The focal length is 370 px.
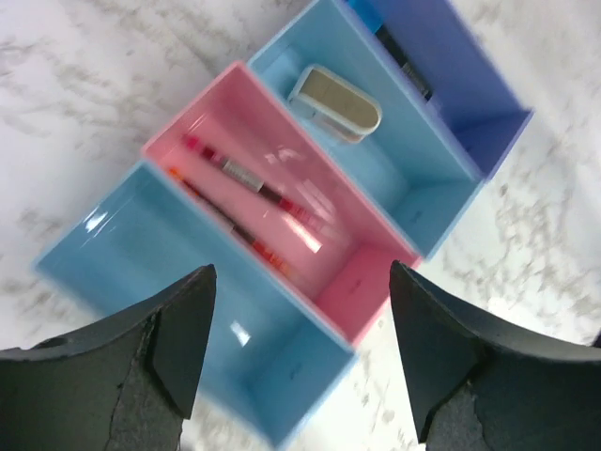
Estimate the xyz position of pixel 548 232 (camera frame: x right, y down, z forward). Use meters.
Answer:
(0.264, 0.006, 0.397)

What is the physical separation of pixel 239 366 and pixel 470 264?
0.770ft

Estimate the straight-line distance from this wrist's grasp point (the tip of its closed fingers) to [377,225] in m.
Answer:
0.107

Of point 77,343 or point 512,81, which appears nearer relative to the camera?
point 77,343

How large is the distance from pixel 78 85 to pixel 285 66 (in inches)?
5.59

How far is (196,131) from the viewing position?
25.7 centimetres

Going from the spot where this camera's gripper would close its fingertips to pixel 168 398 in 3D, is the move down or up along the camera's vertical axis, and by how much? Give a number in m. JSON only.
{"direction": "down", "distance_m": 0.027}

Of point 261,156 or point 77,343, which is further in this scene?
point 261,156

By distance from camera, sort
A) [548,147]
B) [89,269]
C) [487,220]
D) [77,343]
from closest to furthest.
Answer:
[77,343] → [89,269] → [487,220] → [548,147]

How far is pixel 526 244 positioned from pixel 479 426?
14.51 inches

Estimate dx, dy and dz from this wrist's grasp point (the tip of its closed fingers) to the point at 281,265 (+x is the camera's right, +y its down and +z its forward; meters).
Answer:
(-0.017, 0.011, 0.131)

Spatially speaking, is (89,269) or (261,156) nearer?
(89,269)

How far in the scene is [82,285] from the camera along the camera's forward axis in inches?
7.75

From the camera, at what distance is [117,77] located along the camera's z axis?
0.243m

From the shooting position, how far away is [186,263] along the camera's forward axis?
259 mm

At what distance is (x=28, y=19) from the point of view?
22.5cm

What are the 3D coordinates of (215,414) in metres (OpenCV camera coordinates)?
(-0.067, 0.139, 0.271)

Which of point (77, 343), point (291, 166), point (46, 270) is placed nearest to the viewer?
point (77, 343)

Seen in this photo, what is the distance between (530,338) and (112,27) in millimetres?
287

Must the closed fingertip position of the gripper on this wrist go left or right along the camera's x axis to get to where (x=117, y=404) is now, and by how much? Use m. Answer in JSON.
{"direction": "left", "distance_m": 0.035}

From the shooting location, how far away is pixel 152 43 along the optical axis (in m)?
0.250

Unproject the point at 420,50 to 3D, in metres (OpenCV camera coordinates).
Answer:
(0.093, -0.144, 0.297)

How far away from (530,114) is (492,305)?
19.0cm

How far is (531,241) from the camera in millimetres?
387

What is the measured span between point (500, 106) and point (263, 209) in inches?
8.11

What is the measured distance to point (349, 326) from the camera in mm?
240

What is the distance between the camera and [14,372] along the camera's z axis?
4.7 cm
